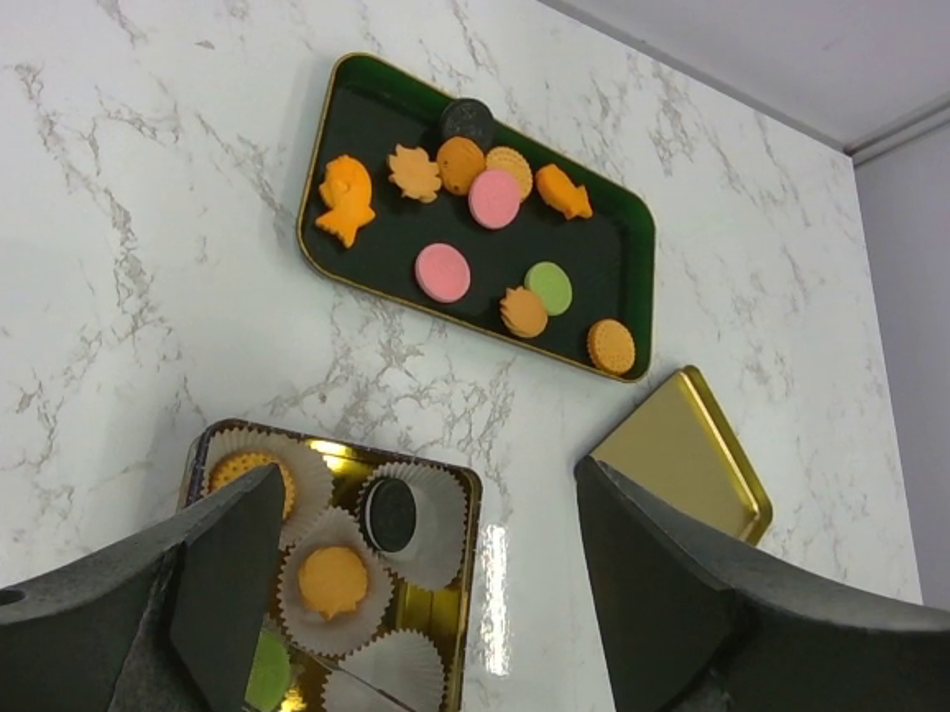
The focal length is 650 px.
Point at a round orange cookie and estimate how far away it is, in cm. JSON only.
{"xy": [612, 346], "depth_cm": 53.8}
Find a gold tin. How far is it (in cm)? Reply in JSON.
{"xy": [436, 615], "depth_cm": 39.9}
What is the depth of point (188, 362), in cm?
38.6
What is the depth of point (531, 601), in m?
0.47
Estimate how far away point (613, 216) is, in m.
0.59
